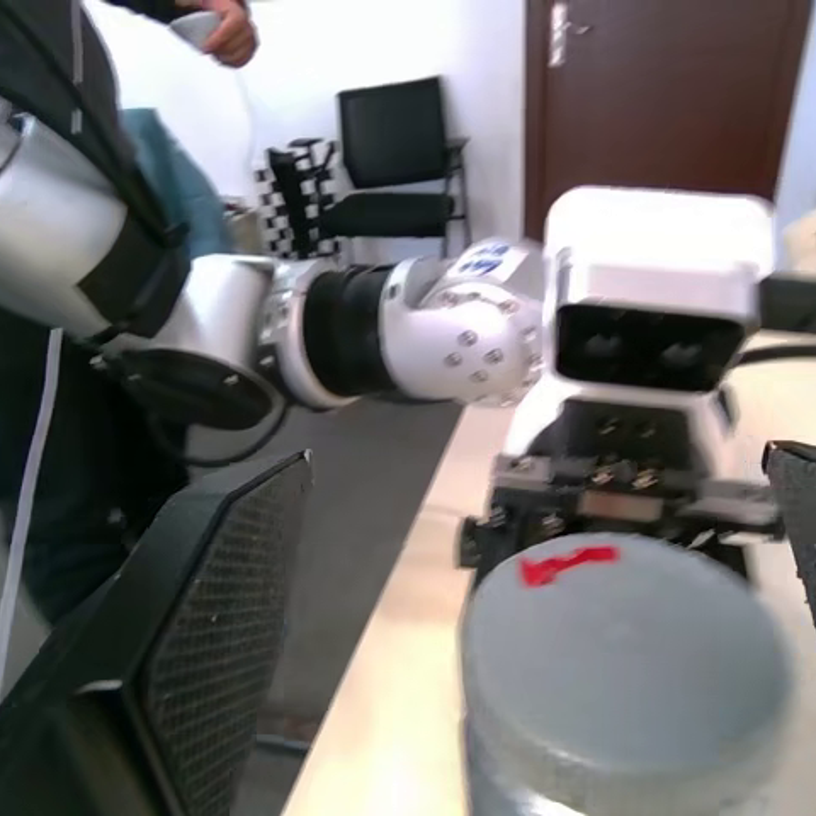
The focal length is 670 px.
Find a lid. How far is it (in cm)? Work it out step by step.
Pixel: (621, 665)
Edge pixels: (461, 674), (791, 674)
Apparent size = 791 - 461 = 330 px
True size ≈ 5.0 cm
Distance from the camera = focal length * true size / apparent size = 670 * 5.0 / 330 = 10.2 cm
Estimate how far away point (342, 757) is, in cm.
24.9
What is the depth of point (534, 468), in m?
0.171
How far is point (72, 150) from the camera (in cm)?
23.3
